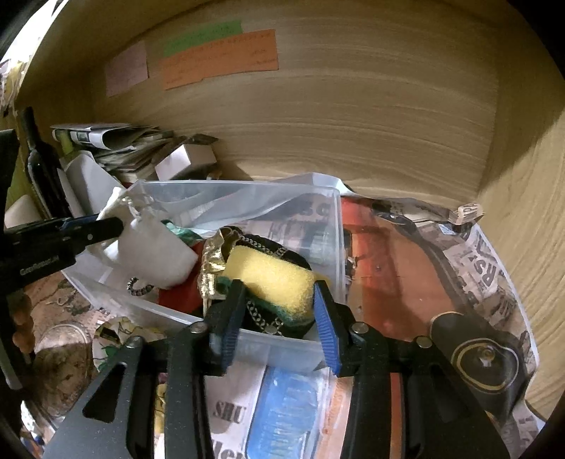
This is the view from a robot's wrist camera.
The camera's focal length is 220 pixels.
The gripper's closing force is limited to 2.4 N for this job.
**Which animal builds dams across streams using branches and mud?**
The beaver

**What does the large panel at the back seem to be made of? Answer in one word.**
Wood

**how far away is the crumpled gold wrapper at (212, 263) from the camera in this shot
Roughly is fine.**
It's about 148 mm away.

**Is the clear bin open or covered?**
The clear bin is open at the top.

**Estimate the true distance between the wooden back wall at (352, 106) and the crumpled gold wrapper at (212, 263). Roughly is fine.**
249 mm or so.

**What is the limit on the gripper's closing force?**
The closing force is limited to 2.4 N.

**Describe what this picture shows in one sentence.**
Black gripper fingers reach toward a clear plastic bin of mixed items on a cluttered surface, with a curved wooden panel behind it.

